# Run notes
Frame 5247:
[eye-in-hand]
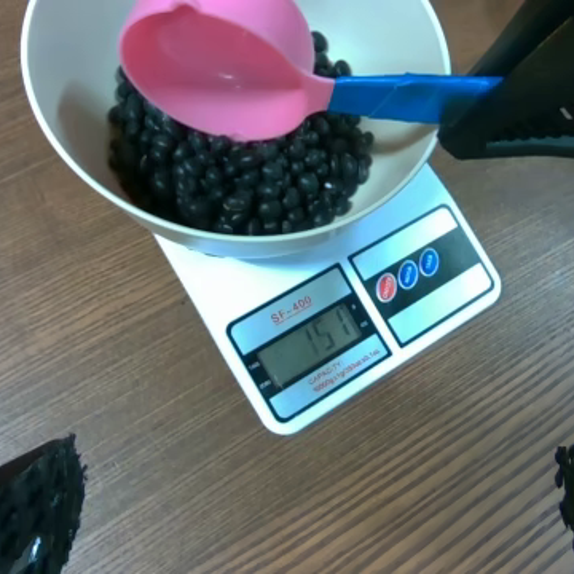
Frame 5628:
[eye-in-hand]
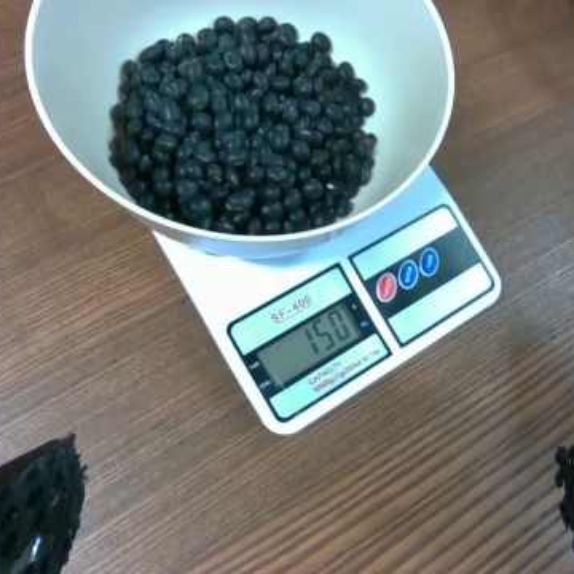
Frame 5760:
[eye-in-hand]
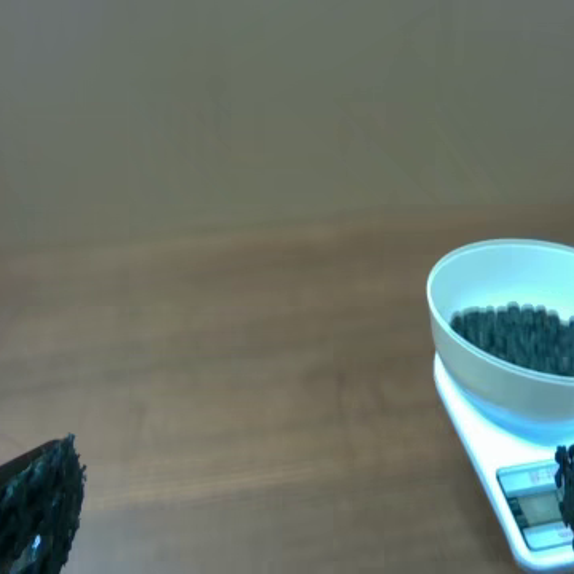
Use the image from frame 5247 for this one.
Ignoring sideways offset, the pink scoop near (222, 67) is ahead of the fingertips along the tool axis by 6 in.
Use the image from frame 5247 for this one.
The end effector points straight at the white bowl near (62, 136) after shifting 4 in left and 2 in up.
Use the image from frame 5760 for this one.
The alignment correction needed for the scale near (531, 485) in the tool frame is 5 in right and 8 in down.
